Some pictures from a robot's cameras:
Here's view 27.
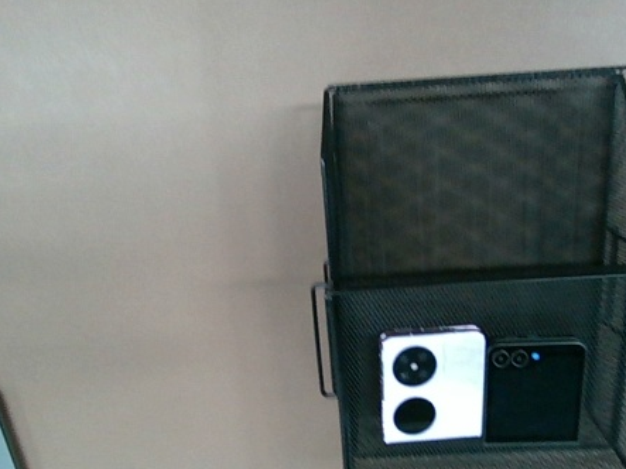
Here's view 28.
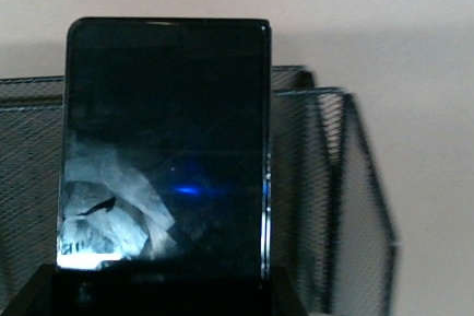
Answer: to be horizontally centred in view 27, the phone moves left.
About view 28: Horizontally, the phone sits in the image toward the left.
